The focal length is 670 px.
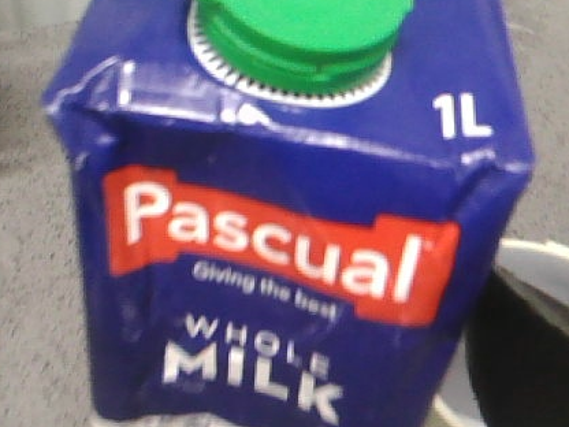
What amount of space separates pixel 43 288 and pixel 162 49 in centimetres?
23.9

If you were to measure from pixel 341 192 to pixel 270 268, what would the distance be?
1.9 centimetres

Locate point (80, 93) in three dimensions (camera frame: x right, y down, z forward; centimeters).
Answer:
(-2.8, -1.6, 8.9)

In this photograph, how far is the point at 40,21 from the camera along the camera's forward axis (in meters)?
0.514

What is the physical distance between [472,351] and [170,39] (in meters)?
0.066

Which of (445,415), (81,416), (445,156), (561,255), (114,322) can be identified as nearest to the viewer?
(445,156)

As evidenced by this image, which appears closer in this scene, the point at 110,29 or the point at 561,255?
the point at 110,29

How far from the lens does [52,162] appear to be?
374mm

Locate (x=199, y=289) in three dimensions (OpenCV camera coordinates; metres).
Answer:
(-0.014, 0.012, 0.109)

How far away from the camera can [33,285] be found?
0.307 metres

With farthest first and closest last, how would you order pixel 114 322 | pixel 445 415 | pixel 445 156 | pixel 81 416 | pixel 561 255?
pixel 81 416, pixel 561 255, pixel 445 415, pixel 114 322, pixel 445 156

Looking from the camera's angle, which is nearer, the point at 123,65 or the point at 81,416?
the point at 123,65

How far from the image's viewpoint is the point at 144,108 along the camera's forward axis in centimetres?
8.8

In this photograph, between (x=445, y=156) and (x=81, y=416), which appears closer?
(x=445, y=156)

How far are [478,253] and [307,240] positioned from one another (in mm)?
24

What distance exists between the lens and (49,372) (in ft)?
0.901

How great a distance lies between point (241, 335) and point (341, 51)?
0.053 meters

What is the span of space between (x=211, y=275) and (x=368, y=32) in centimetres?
4.5

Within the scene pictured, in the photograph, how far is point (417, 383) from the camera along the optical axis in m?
0.116

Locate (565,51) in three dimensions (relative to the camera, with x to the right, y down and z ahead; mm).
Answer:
(214, -125, 528)

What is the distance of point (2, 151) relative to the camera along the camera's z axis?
1.236ft

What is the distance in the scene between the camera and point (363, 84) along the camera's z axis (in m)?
0.093

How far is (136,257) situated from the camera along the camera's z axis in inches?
4.13
